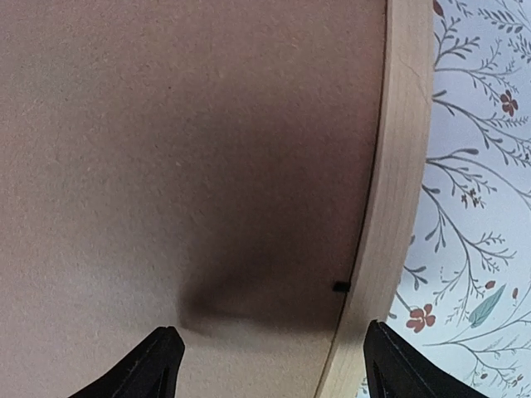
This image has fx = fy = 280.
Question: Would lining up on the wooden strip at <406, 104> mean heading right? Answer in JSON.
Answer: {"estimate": true}

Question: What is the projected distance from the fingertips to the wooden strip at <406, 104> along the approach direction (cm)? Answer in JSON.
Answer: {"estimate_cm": 2.9}

